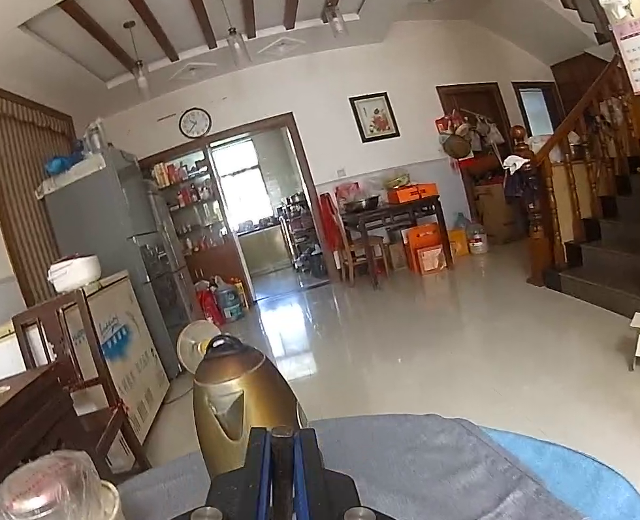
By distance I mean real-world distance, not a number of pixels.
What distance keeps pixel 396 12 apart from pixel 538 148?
83.94 inches

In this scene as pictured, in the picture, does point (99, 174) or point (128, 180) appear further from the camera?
point (128, 180)

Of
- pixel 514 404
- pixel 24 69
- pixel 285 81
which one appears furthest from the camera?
pixel 285 81

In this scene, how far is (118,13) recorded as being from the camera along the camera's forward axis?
2274mm

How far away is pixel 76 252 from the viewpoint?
250.4 cm

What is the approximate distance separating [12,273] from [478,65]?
5.29 metres

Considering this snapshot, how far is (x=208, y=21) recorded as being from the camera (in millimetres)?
2845

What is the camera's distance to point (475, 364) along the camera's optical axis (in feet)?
6.28

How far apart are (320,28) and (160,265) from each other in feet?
9.26

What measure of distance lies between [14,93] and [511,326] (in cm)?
388.8

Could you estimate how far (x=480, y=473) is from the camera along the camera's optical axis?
41.7cm

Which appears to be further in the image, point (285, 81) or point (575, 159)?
point (285, 81)

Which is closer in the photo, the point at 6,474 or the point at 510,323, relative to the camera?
the point at 6,474

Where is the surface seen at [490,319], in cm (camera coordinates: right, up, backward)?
(111.5, -34.2, -243.1)

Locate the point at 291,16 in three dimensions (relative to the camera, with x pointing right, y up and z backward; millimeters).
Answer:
(-192, 2307, -3271)

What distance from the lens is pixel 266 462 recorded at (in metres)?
0.10

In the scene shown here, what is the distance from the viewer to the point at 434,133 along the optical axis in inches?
177.86

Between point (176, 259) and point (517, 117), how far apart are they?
14.739 feet

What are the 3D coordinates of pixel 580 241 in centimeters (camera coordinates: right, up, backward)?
(200.9, 23.6, -263.3)

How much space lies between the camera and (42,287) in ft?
7.20

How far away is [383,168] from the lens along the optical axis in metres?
4.49

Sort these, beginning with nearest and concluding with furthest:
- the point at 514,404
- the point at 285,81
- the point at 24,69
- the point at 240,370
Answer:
the point at 240,370
the point at 514,404
the point at 24,69
the point at 285,81

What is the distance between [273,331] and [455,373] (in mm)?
1768
